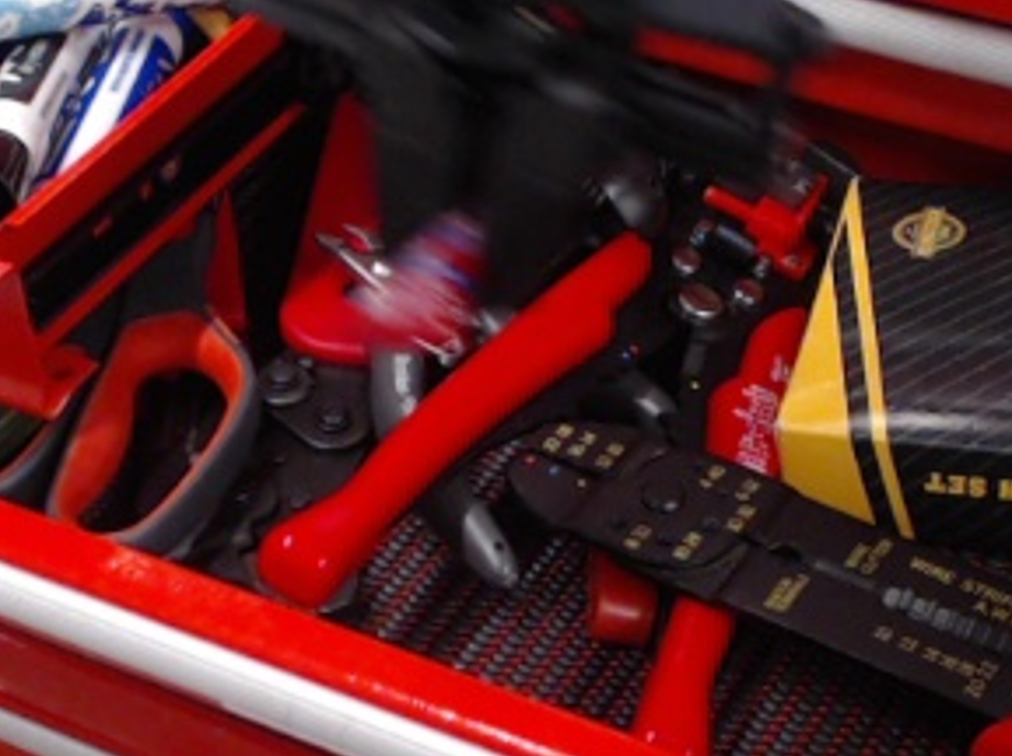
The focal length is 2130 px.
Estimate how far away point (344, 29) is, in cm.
36.6
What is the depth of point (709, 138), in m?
0.36
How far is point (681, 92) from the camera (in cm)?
36.0
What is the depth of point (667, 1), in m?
0.34
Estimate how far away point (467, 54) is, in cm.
36.1
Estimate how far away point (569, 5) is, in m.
0.34
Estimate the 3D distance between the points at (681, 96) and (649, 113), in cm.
0.7
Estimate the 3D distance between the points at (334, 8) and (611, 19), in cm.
5.2
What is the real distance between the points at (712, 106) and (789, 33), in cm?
2.0
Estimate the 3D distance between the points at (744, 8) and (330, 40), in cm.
7.3
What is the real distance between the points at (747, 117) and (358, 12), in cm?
6.9
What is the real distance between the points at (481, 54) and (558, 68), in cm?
1.4
